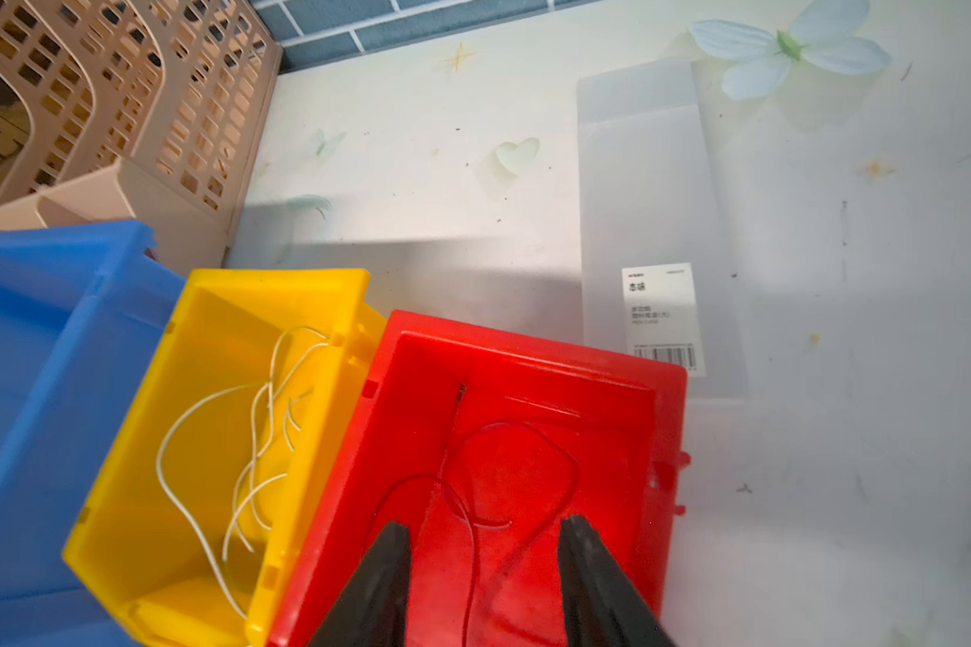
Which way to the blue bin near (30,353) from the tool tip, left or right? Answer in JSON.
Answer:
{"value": "left"}
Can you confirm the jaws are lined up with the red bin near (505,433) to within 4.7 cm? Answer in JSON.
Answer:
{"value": false}
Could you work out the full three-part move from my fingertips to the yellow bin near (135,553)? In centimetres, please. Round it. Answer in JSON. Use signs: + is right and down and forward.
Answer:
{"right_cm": -17, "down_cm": 10, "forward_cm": 6}
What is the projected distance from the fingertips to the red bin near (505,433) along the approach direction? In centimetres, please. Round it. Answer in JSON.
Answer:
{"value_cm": 10}
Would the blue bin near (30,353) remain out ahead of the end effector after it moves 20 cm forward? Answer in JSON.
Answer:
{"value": false}
